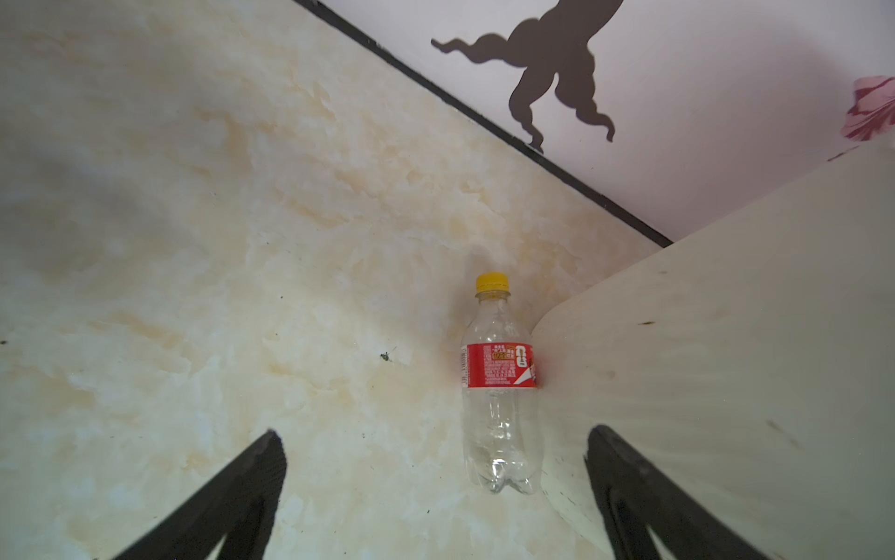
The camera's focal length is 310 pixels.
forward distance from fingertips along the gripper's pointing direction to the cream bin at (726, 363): 36 mm.
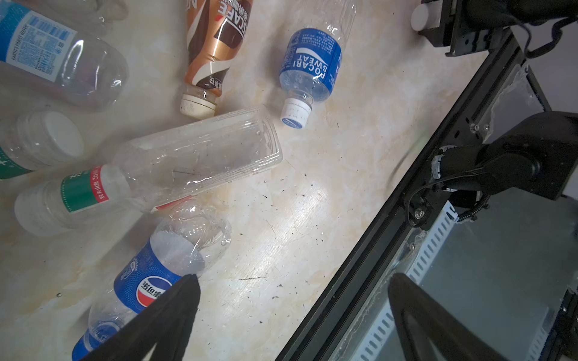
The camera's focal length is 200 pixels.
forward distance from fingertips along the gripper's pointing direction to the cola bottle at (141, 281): 49 mm.
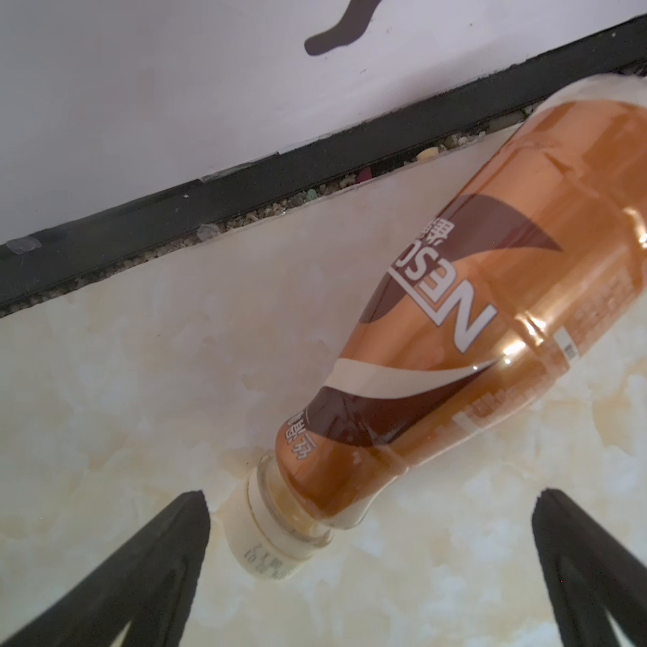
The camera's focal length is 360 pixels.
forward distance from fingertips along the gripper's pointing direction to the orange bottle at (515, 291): 18 mm.
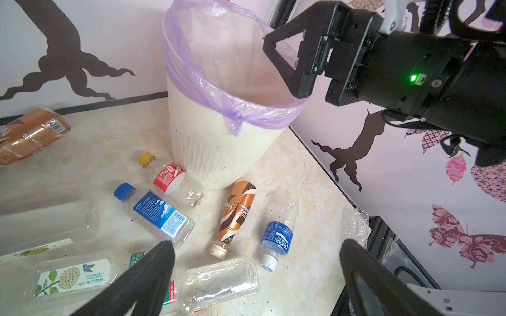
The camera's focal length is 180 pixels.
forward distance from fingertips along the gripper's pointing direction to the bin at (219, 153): 217 mm.
